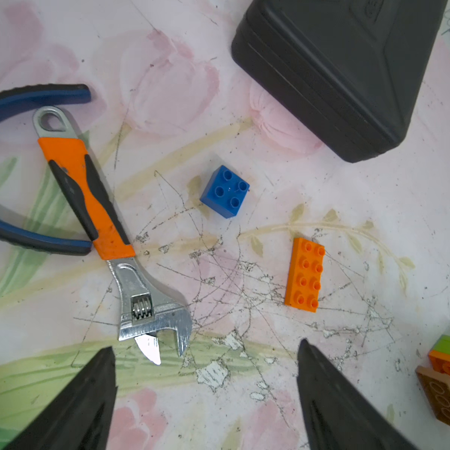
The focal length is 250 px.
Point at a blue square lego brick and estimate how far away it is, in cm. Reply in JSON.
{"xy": [226, 189], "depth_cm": 21.9}
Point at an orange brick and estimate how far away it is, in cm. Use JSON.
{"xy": [306, 258], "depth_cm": 24.9}
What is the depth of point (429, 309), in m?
0.317
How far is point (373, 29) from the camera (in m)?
0.240
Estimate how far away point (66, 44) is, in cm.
20.5
